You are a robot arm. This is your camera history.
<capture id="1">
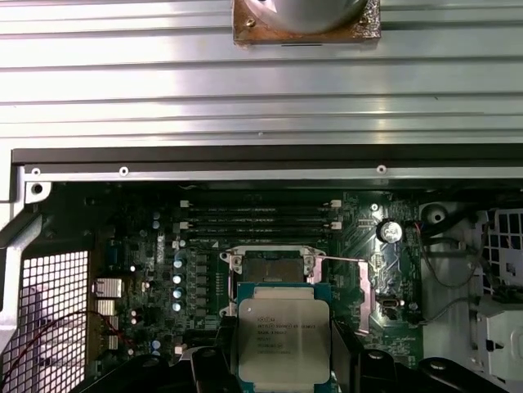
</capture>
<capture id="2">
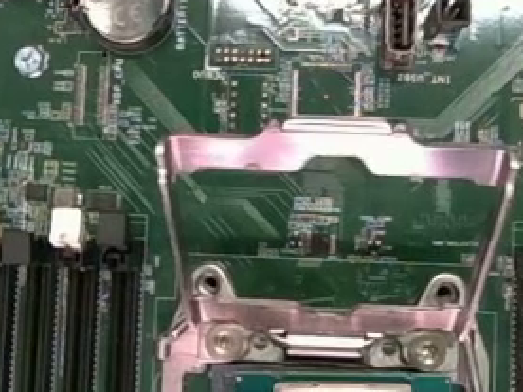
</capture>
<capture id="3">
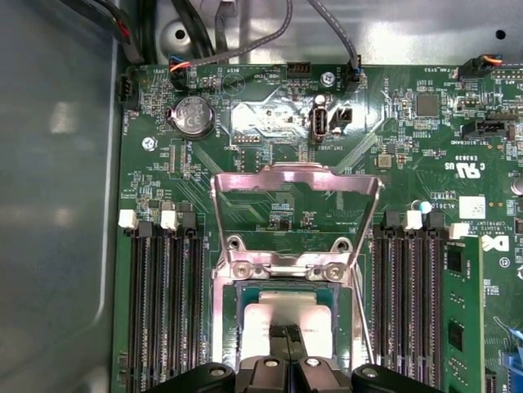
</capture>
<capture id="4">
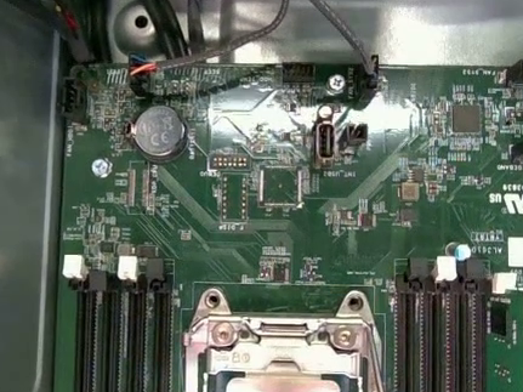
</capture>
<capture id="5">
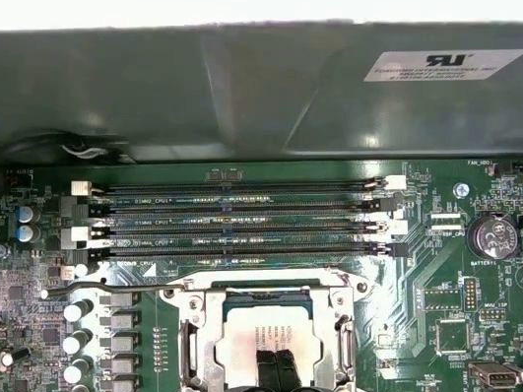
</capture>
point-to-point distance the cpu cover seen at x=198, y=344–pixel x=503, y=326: 0.15 metres.
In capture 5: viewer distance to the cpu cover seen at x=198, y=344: 0.18 metres.
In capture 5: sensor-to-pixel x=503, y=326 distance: 0.19 metres.
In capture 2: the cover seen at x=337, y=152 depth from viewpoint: 0.13 metres.
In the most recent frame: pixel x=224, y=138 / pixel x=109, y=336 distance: 0.11 metres.
